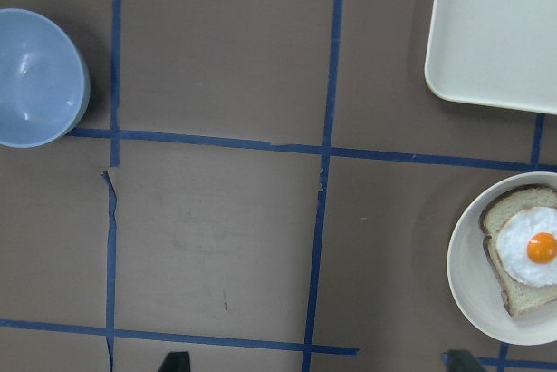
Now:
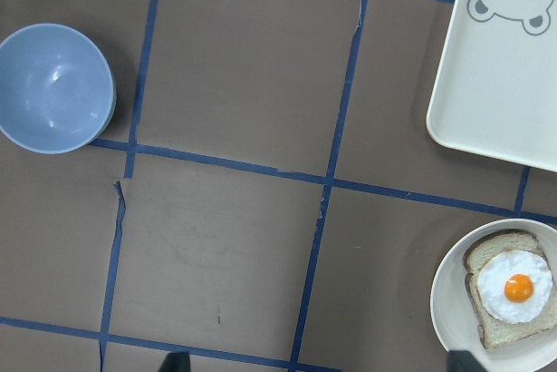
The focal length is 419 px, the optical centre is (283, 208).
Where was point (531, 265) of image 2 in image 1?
[554, 222]
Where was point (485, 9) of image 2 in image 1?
out of view
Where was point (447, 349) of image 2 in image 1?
[469, 321]
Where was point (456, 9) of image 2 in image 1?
out of view
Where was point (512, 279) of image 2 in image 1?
[534, 239]
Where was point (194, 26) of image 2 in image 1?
out of view
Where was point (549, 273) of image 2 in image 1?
out of view
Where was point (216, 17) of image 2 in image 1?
out of view
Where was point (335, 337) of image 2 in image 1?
[353, 313]
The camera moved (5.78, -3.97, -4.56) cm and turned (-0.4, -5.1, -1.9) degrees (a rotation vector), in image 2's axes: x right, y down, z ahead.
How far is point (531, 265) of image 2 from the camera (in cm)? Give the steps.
In image 1: (554, 222)
Lens distortion: small
Without the rotation = (554, 222) rotated by (0.4, 5.1, 1.9) degrees = (610, 230)
Disparity in x = 610 - 531 = 79 px
Pixels from centre = 610 - 283 = 327 px
Depth = (focal length · move right - pixels from centre · move ahead) / disparity = (419 · 5.78 - 327 · (-4.56)) / 79 = (2421.82 - (-1491.12)) / 79 = 3912.94 / 79 = 49.5 cm
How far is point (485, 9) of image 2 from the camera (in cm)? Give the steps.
In image 1: out of view, so can't triangulate
Estimated depth ≈ 49.7 cm
